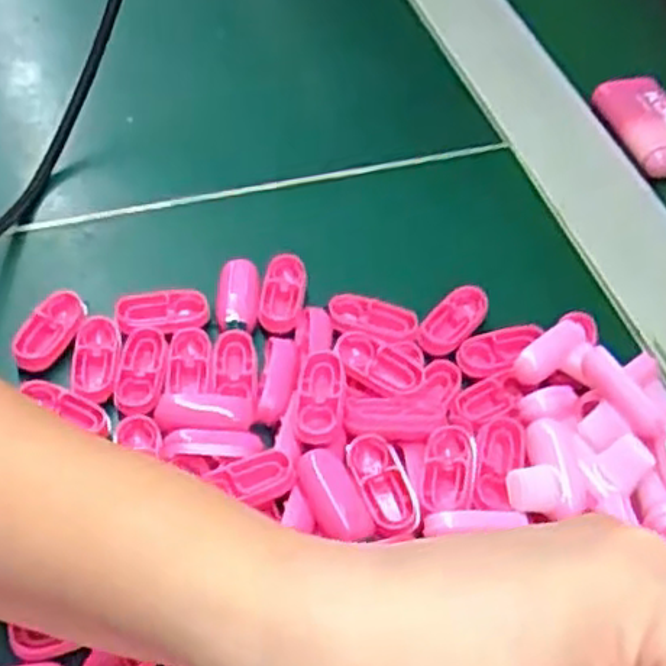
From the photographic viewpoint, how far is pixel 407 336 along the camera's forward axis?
12.97 inches

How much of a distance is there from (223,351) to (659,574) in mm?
182

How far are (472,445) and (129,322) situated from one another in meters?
0.129

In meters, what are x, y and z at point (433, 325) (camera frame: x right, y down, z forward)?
(0.038, -0.003, 0.337)

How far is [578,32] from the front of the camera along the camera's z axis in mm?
842

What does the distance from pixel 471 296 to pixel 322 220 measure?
9.2 cm

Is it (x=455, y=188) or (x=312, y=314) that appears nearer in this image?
(x=312, y=314)

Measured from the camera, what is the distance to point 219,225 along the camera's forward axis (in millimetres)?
387

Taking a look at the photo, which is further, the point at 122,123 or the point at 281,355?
the point at 122,123

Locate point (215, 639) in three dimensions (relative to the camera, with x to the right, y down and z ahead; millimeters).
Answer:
(-24, 62, 179)

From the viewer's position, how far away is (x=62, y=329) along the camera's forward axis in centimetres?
31.9

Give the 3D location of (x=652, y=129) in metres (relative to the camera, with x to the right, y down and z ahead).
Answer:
(0.149, -0.095, 0.427)

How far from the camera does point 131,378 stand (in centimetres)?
30.5

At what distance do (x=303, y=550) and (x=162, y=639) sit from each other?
0.116ft

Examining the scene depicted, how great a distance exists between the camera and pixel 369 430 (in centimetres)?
28.8

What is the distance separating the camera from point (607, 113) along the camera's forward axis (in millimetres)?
434

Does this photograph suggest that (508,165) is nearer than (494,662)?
No

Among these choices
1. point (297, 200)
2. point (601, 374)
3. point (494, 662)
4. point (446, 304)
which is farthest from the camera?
point (297, 200)

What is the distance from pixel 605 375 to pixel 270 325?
11.8 centimetres

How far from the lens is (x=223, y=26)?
469mm

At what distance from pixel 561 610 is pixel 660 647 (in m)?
0.019

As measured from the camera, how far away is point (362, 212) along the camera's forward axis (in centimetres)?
40.9

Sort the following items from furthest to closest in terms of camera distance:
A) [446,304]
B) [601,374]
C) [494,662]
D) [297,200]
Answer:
[297,200] > [446,304] > [601,374] > [494,662]
